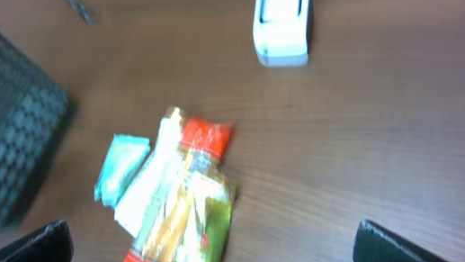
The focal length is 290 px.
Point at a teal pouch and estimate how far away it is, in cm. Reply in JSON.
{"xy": [129, 150], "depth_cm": 54.9}
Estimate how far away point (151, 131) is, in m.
0.581
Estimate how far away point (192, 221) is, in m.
0.402
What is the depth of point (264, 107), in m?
0.491
